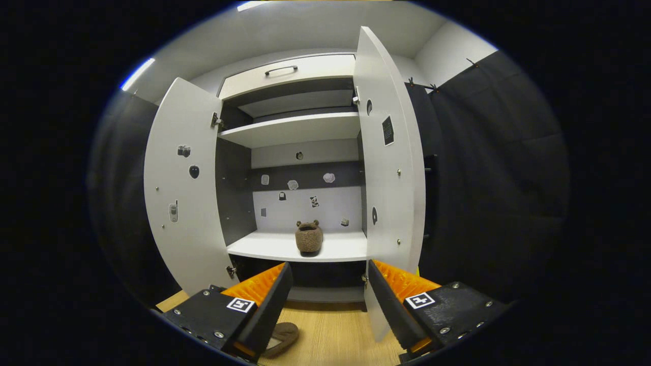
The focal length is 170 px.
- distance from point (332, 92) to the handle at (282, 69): 0.213 meters.
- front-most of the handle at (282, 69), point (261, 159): The handle at (282, 69).
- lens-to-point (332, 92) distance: 0.513 meters.
